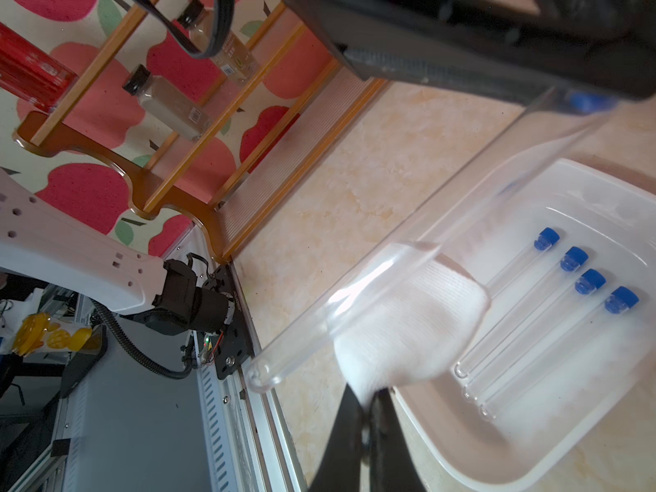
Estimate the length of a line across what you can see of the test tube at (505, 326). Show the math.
Physical span ~ 16.4 cm
Edges: (457, 375), (582, 250)
Span in pixels = sqrt((582 - 457)**2 + (375 - 250)**2) = 177 px
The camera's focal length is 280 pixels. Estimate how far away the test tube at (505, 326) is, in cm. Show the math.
Depth = focal length * physical span / span in pixels = 280 * 16.4 / 177 = 25.9 cm
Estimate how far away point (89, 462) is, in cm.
52.3
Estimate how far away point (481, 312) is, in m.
0.09
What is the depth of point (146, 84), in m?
0.39
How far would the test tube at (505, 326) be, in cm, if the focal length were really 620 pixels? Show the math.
Depth = focal length * physical span / span in pixels = 620 * 16.4 / 177 = 57.4 cm
